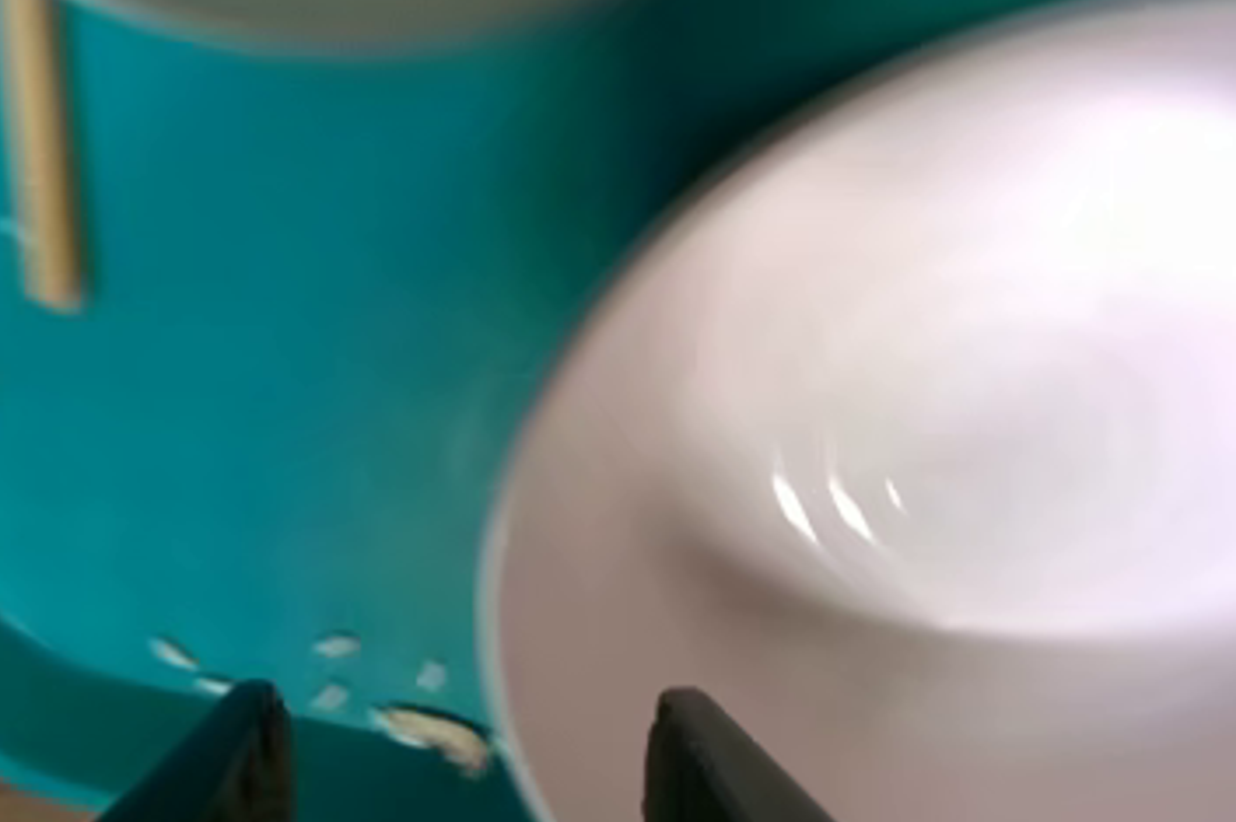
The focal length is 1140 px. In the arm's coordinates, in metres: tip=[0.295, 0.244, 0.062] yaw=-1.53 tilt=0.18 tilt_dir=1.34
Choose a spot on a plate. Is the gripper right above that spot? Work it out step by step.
Plate: pixel (1139, 285)
Spot straight below the gripper: (499, 602)
Error right in the picture ≈ 0.068 m
Error up in the picture ≈ 0.024 m
Picture right, in the arm's axes = (cos(yaw), sin(yaw)) = (cos(-1.53), sin(-1.53)) = (0.041, -0.999)
Picture up, in the arm's axes = (-sin(yaw), cos(yaw)) = (0.999, 0.041)
Move = error right × picture right + error up × picture up = 0.068 × (0.041, -0.999) + 0.024 × (0.999, 0.041) = (0.027, -0.067) m
Target = tip + move = (0.295, 0.244) + (0.027, -0.067) = (0.322, 0.177) m
Distance to move = √(0.027² + (-0.067)²) = 0.072 m
Lined up (within 0.02 m)? 0.072 ≥ 0.02, so no
